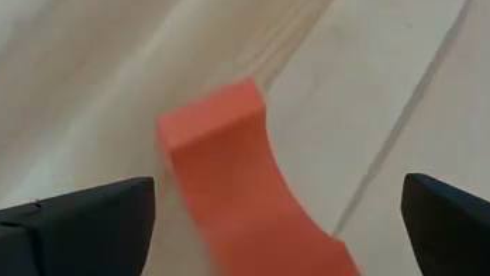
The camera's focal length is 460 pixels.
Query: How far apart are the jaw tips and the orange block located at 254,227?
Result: 0.022 metres
